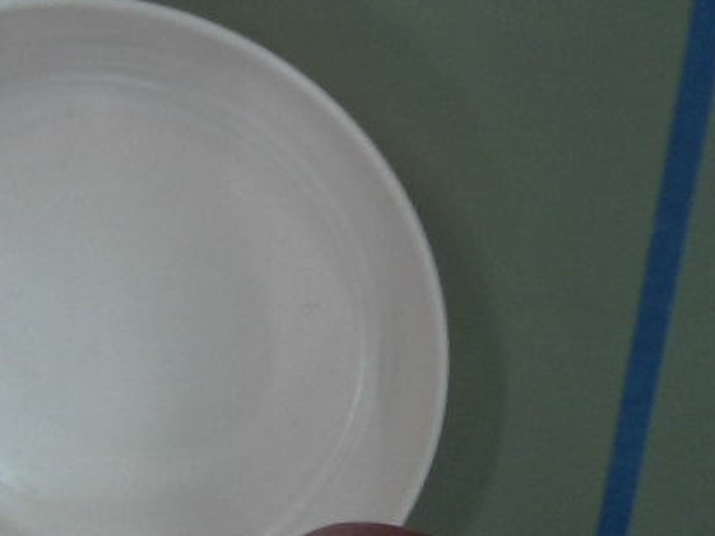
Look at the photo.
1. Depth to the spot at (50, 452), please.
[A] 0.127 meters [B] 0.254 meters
[B]
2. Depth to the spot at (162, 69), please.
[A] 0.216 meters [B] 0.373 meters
[A]
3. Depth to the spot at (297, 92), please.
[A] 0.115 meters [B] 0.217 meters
[B]
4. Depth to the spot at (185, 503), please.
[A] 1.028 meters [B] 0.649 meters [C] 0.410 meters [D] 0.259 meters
[D]
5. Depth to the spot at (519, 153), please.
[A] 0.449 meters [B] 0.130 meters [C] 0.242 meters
[C]
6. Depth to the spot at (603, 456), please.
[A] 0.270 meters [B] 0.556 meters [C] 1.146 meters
[A]
